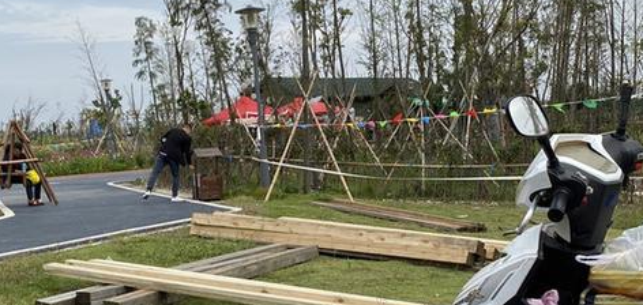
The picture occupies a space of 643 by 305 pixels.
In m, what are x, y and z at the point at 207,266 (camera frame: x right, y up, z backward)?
(-1.13, -1.13, -7.60)

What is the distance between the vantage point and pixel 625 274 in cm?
240

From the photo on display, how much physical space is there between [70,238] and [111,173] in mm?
19551

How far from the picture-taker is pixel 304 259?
872 cm

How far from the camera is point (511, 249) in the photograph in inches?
104

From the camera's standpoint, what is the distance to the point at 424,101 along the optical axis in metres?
18.2

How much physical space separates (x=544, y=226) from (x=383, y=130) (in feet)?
51.9

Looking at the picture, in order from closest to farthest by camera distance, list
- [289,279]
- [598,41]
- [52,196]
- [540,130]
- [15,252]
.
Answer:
1. [540,130]
2. [289,279]
3. [15,252]
4. [52,196]
5. [598,41]

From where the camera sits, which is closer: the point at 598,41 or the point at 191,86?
the point at 598,41

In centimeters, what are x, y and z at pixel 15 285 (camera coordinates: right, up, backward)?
(-288, -125, -721)

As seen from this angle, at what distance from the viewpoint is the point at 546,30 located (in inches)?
913

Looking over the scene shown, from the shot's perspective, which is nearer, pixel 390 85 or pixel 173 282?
pixel 173 282

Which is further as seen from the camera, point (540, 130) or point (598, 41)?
point (598, 41)

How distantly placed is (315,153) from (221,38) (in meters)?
11.2

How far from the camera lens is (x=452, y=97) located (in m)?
20.3

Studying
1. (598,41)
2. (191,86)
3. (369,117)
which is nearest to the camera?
(369,117)

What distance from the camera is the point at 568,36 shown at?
2341 centimetres

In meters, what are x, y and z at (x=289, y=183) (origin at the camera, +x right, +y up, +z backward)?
(-0.72, -0.69, -17.31)

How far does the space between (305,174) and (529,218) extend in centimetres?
1460

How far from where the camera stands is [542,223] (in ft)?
8.67

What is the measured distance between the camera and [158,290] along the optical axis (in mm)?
6442

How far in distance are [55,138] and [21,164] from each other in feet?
74.3

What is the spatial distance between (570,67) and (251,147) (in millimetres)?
11501
